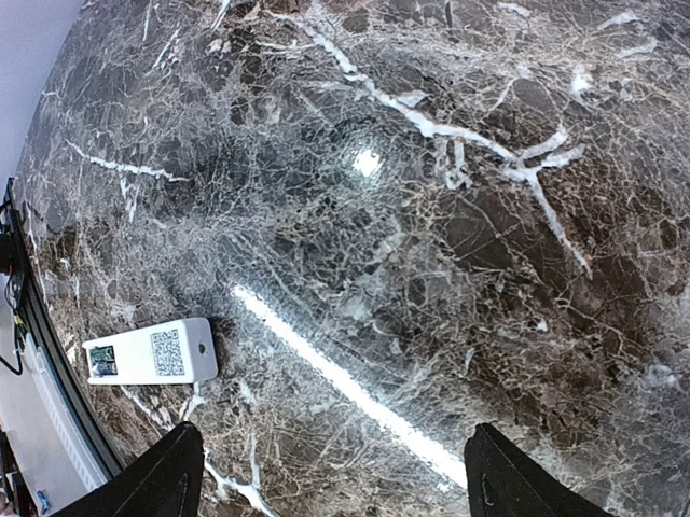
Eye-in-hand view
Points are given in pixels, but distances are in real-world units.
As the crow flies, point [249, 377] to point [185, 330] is 1.7 inches.
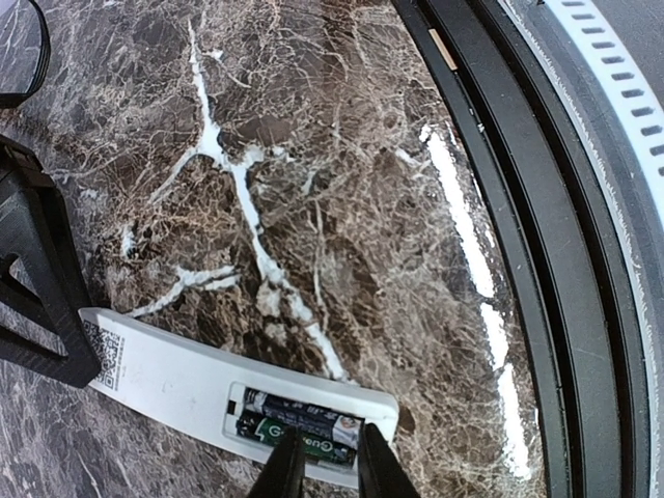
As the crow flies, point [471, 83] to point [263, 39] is 4.4 inches.
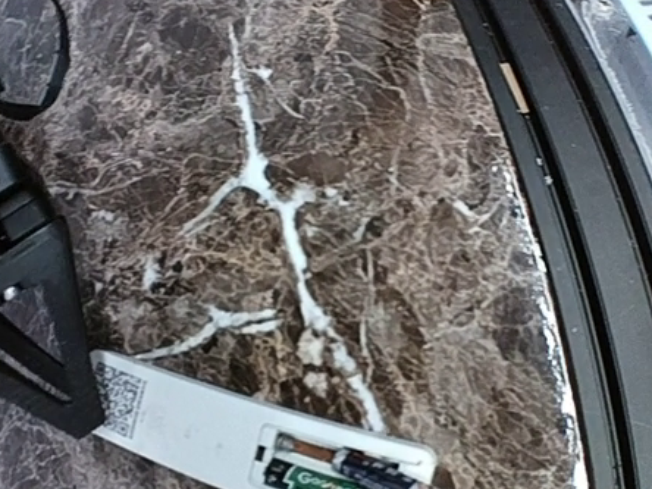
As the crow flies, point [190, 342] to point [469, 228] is 5.0 inches.
